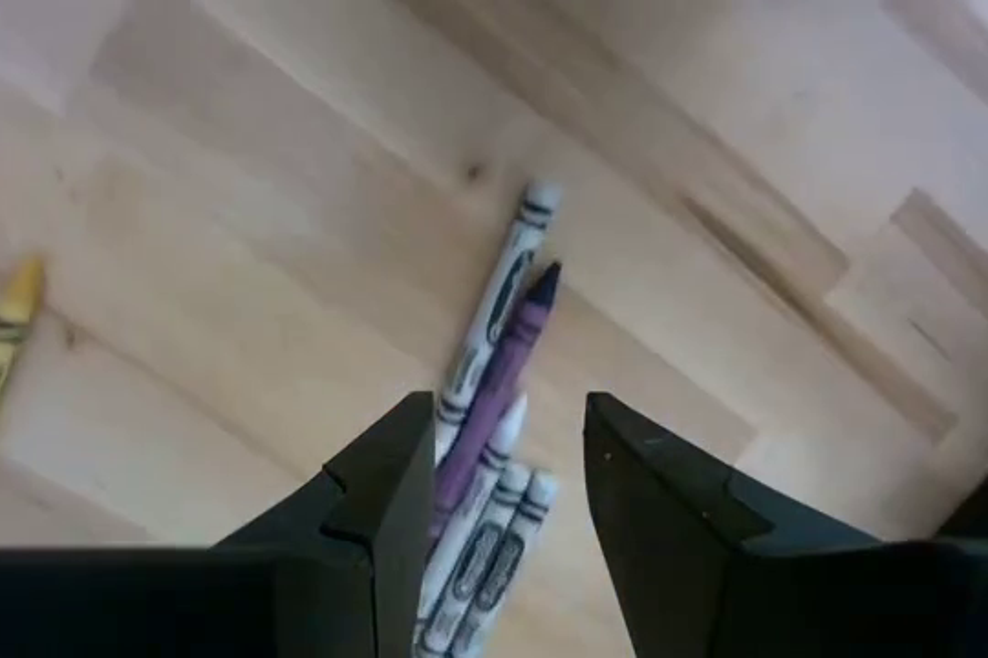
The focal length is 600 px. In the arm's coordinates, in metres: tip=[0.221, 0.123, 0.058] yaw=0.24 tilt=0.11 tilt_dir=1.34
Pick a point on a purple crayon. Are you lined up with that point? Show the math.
Purple crayon: at (515, 346)
Going straight down, the gripper lands at: (491, 334)
Gap right in the picture: about 0.008 m
Gap up in the picture: about -0.003 m
Picture right, in the arm's axes = (cos(yaw), sin(yaw)) = (cos(0.24), sin(0.24)) = (0.971, 0.238)
Picture up, in the arm's axes = (-sin(yaw), cos(yaw)) = (-0.238, 0.971)
Move = gap right * picture right + gap up * picture up = 0.008 * (0.971, 0.238) + (-0.003) * (-0.238, 0.971) = (0.008, -0.001) m
Goal = tip + move = (0.221, 0.123) + (0.008, -0.001) = (0.229, 0.122) m
Distance to move = sqrt(0.008^2 + (-0.001)^2) = 0.008 m
Lined up (within 0.02 m)? 0.008 < 0.02, so yes
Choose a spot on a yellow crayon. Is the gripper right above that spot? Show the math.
Yellow crayon: at (6, 329)
Going straight down, the gripper lands at: (491, 334)
Gap right in the picture: about -0.130 m
Gap up in the picture: about 0.004 m
Picture right, in the arm's axes = (cos(yaw), sin(yaw)) = (cos(0.24), sin(0.24)) = (0.971, 0.238)
Picture up, in the arm's axes = (-sin(yaw), cos(yaw)) = (-0.238, 0.971)
Move = gap right * picture right + gap up * picture up = -0.130 * (0.971, 0.238) + 0.004 * (-0.238, 0.971) = (-0.127, -0.027) m
Goal = tip + move = (0.221, 0.123) + (-0.127, -0.027) = (0.094, 0.096) m
Distance to move = sqrt((-0.127)^2 + (-0.027)^2) = 0.130 m
Lined up (within 0.02 m)? 0.130 >= 0.02, so no
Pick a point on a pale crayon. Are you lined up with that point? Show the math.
Pale crayon: at (544, 192)
Going straight down, the gripper lands at: (491, 334)
Gap right in the picture: about 0.015 m
Gap up in the picture: about 0.040 m
Picture right, in the arm's axes = (cos(yaw), sin(yaw)) = (cos(0.24), sin(0.24)) = (0.971, 0.238)
Picture up, in the arm's axes = (-sin(yaw), cos(yaw)) = (-0.238, 0.971)
Move = gap right * picture right + gap up * picture up = 0.015 * (0.971, 0.238) + 0.040 * (-0.238, 0.971) = (0.005, 0.042) m
Goal = tip + move = (0.221, 0.123) + (0.005, 0.042) = (0.226, 0.165) m
Distance to move = sqrt(0.005^2 + 0.042^2) = 0.042 m
Lined up (within 0.02 m)? 0.042 >= 0.02, so no
